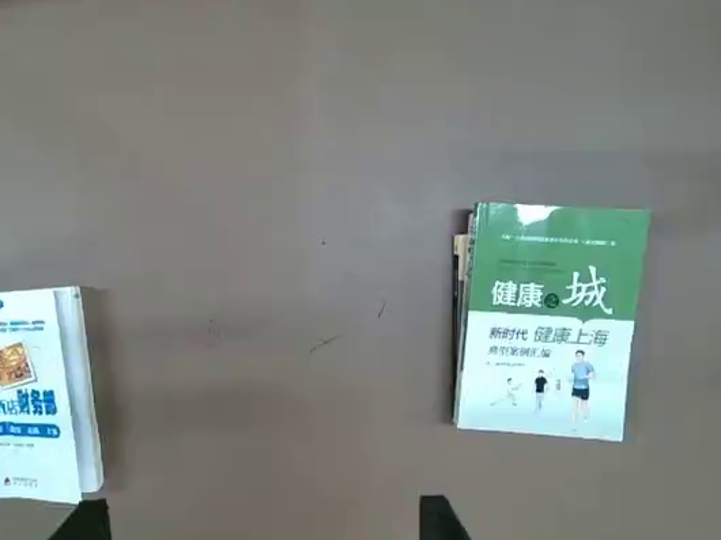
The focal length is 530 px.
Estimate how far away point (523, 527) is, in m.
0.611
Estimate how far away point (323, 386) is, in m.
0.605
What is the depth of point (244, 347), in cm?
60.5
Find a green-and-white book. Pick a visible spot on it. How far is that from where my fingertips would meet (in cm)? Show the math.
Where the fingertips would meet: pixel (269, 499), depth ~ 15.6 cm
Green-and-white book: pixel (554, 320), depth ~ 54.4 cm
Forward = object depth - fingertip depth = 54.4 - 15.6 = 38.8 cm
Right of the fingertips ~ 27.4 cm
Down from the fingertips ~ -4.9 cm
Distance = sqrt(forward**2 + right**2 + down**2) = sqrt(38.8**2 + 27.4**2 + (-4.9)**2) = 47.8 cm
